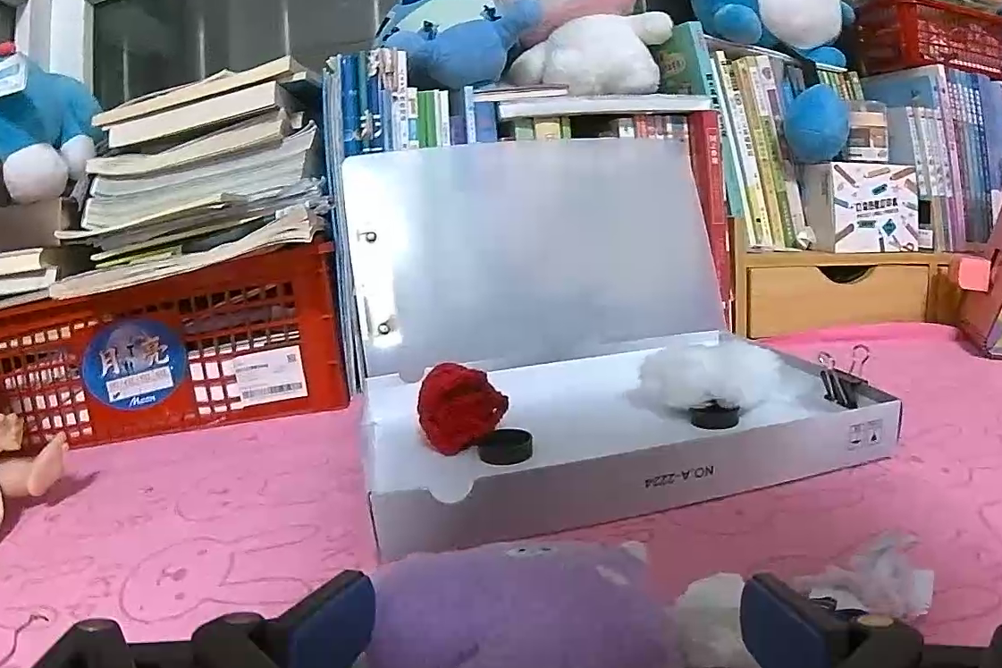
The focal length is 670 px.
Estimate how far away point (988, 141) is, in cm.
66.1
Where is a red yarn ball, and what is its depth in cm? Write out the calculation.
Location: (462, 407)
Endpoints: (428, 370), (480, 439)
Apparent size = √((480 - 428)² + (439 - 370)²) = 86 px
Actual size ≈ 5.5 cm
Distance from the camera = focal length × actual size / apparent size = 670 × 5.5 / 86 = 42.8 cm
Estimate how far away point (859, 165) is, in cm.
61.0
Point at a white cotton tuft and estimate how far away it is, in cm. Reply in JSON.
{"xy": [708, 376], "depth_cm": 44.1}
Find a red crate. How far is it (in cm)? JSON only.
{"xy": [158, 367], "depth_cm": 49.8}
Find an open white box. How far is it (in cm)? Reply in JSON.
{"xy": [650, 483], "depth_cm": 32.0}
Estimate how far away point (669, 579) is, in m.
0.274
